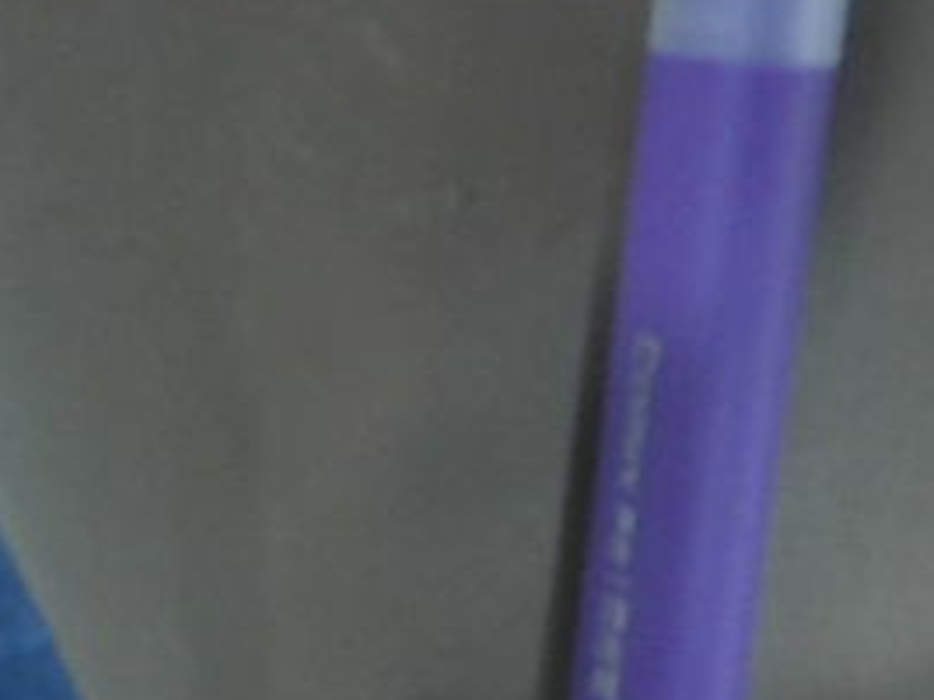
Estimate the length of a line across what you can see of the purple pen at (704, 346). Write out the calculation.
True size ≈ 1.5 cm
Edges: (615, 336), (792, 357)
Apparent size = √((792 - 615)² + (357 - 336)²) = 178 px
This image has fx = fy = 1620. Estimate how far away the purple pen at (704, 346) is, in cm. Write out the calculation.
Depth = focal length · true size / apparent size = 1620 · 1.5 / 178 = 13.7 cm
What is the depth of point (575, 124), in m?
0.15
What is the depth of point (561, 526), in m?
0.15
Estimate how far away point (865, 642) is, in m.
0.16
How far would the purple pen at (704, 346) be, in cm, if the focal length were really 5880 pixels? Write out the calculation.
Depth = focal length · true size / apparent size = 5880 · 1.5 / 178 = 49.6 cm
